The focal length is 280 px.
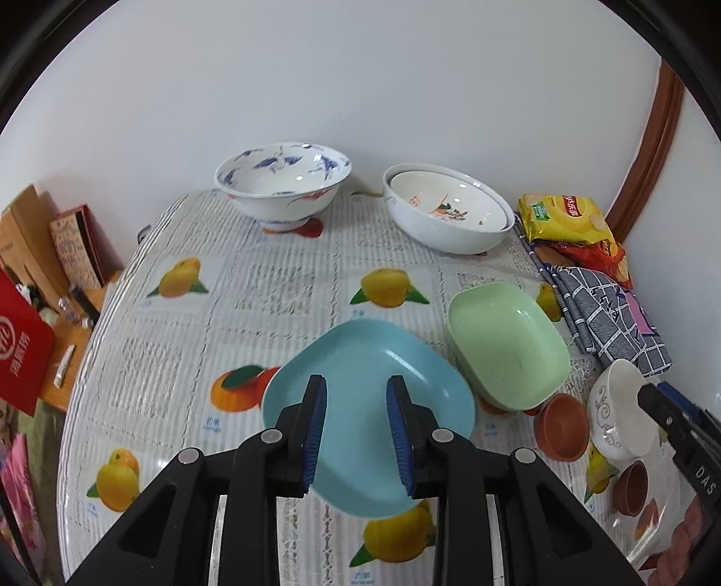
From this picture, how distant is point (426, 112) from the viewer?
1.139 feet

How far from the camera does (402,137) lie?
384 millimetres

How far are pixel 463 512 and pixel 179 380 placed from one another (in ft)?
0.829

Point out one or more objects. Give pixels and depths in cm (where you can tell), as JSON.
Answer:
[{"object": "blue square plate", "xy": [365, 406], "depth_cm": 21.9}, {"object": "table", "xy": [280, 289], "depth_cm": 29.2}, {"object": "green square plate", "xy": [507, 345], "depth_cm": 27.9}, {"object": "blue-patterned bowl", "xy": [282, 185], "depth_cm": 38.8}, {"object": "white bowl", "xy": [620, 415]}]

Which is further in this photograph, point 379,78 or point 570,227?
point 570,227

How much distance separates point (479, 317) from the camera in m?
0.301

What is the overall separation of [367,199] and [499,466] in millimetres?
437

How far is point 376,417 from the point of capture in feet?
0.706

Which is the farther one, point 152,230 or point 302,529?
point 152,230

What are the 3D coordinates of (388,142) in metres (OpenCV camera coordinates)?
(0.052, -0.281, 0.391)

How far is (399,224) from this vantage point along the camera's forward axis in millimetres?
345

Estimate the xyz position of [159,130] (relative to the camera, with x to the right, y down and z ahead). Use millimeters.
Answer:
(-346, -324, 313)

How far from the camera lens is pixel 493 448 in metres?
0.209

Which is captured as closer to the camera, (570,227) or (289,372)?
(289,372)

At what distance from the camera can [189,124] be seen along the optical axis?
322 mm

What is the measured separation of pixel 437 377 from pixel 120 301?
372 millimetres

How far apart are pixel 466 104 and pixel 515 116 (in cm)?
9.9

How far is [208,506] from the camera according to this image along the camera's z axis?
5.3 cm
